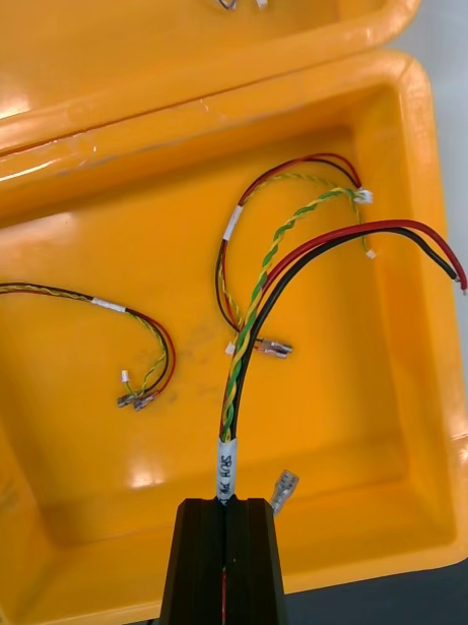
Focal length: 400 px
Give me the depth of the yellow bin at (x=419, y=419).
[a] 44.4 cm [b] 27.0 cm [c] 10.0 cm [d] 16.4 cm

[b]

Give me the depth of the spot at (x=404, y=320).
[a] 46.7 cm [b] 14.0 cm [c] 25.6 cm

[c]

Give me the depth of the spot at (x=123, y=557).
[a] 66.0 cm [b] 31.1 cm

[b]

Give me the depth of the spot at (x=48, y=493).
[a] 32.1 cm [b] 69.0 cm

[a]

Give me the depth of the spot at (x=244, y=203).
[a] 58.2 cm [b] 26.5 cm [c] 127.7 cm

[b]

Give me the depth of the spot at (x=387, y=352).
[a] 29.3 cm [b] 8.2 cm [c] 19.1 cm [d] 12.5 cm

[a]

